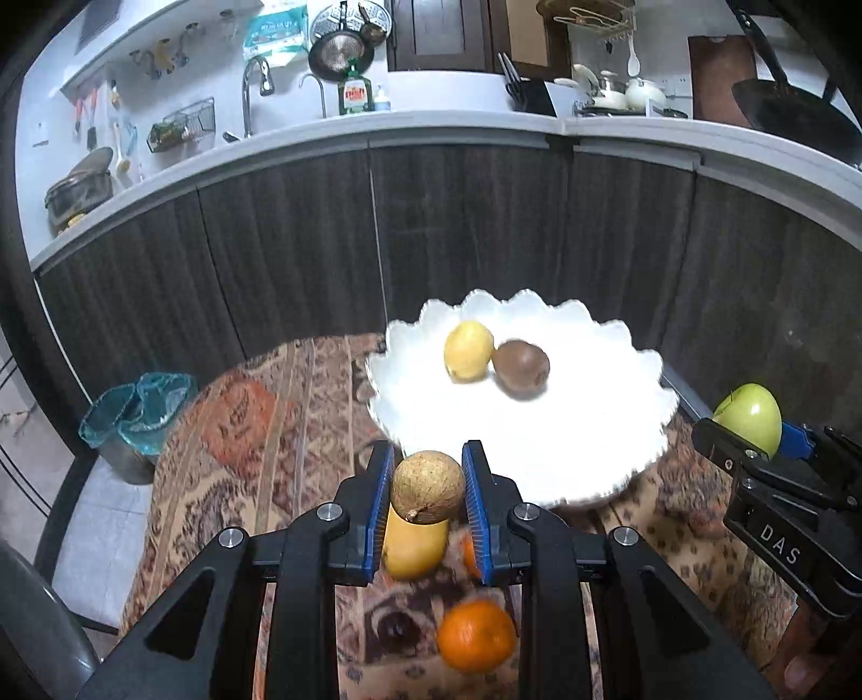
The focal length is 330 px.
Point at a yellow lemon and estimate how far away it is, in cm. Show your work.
Position in the image: (467, 350)
Endpoints: (468, 321), (468, 383)
Span in pixels = 383 - 321 = 62 px
Physical span ~ 6.5 cm
Depth = focal length * physical span / span in pixels = 330 * 6.5 / 62 = 34.6 cm
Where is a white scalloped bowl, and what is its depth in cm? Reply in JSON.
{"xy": [620, 345], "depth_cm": 31.7}
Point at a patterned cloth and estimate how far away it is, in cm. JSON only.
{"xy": [243, 431], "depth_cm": 31.0}
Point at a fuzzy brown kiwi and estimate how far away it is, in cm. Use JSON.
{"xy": [520, 366], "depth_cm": 31.0}
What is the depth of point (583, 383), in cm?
33.2
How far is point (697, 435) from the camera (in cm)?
12.8
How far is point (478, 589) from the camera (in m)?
0.187
